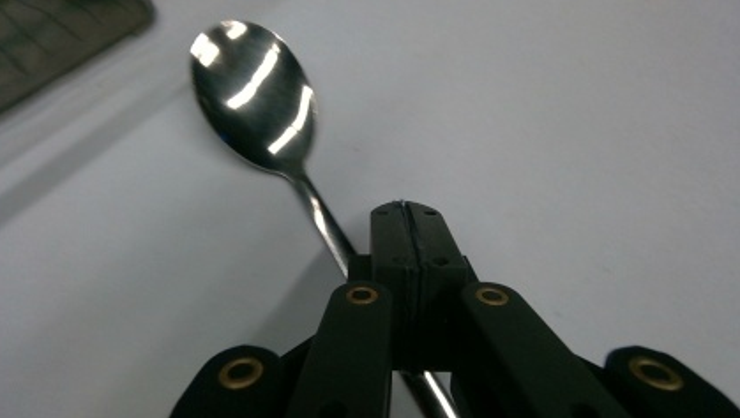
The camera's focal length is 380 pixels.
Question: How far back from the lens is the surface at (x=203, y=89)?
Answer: 0.116 m from the camera.

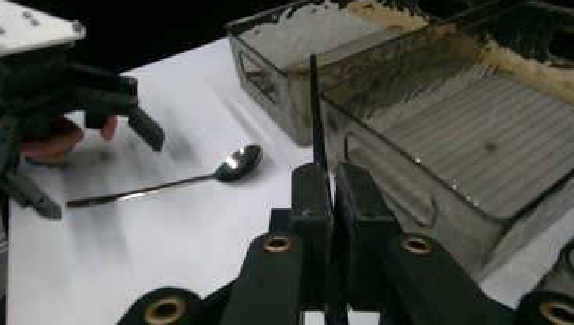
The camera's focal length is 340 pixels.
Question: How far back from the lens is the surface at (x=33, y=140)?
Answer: 0.295 m from the camera.

